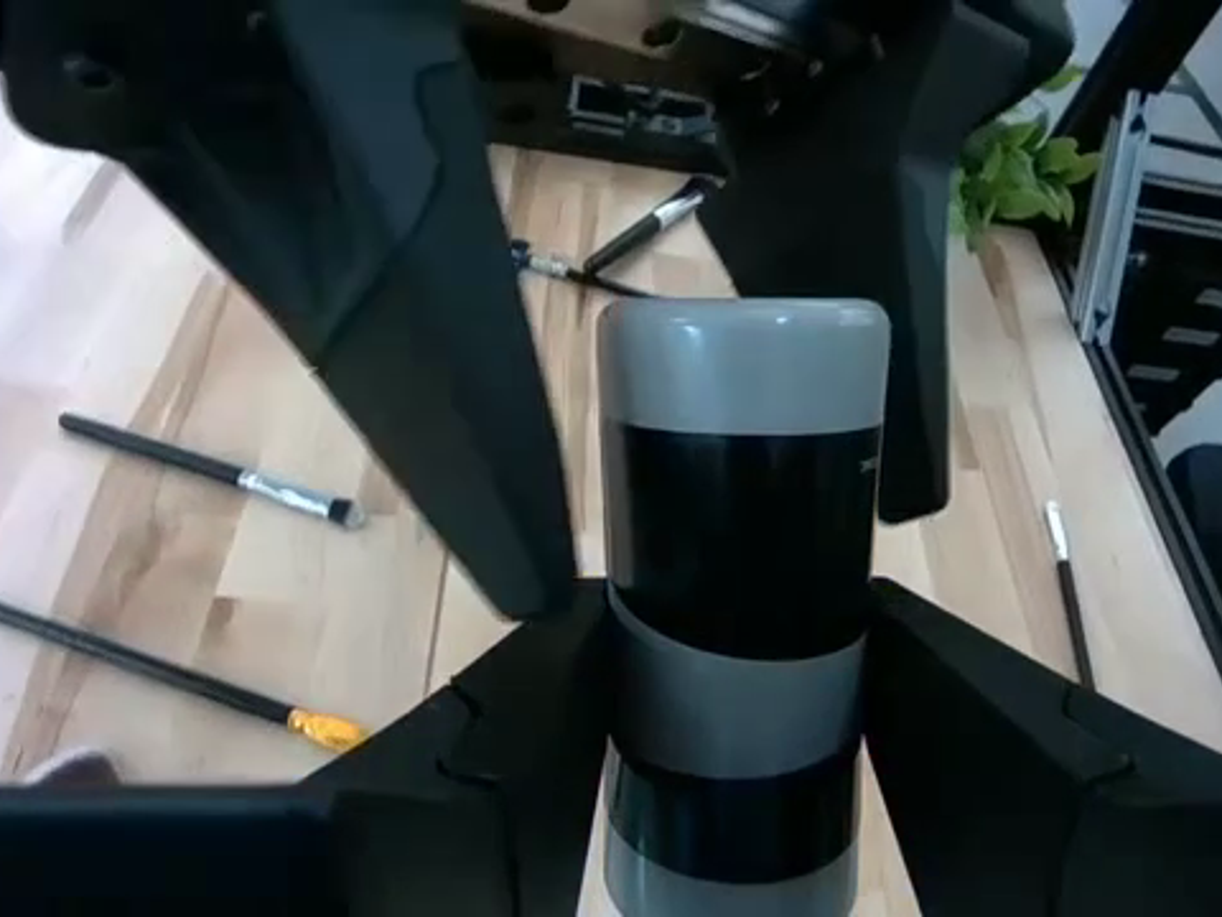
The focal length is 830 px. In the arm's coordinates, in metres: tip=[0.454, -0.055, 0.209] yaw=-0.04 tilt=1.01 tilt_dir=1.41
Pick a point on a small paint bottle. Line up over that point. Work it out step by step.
Small paint bottle: at (749, 587)
Spot straight below the gripper: (737, 610)
Error right in the picture ≈ -0.006 m
Error up in the picture ≈ -0.010 m (measured parallel to the ground, though from here the point appears above the landing spot)
Picture right, in the arm's axes = (cos(yaw), sin(yaw)) = (cos(-0.04), sin(-0.04)) = (0.999, -0.040)
Picture up, in the arm's axes = (-sin(yaw), cos(yaw)) = (0.040, 0.999)
Move = error right × picture right + error up × picture up = -0.006 × (0.999, -0.040) + (-0.010) × (0.040, 0.999) = (-0.006, -0.010) m
New position = tip + move = (0.454, -0.055) + (-0.006, -0.010) = (0.448, -0.065) m
Length of the move = √((-0.006)² + (-0.010)²) = 0.012 m
Already lined up (within 0.02 m)? 0.012 < 0.02, so yes
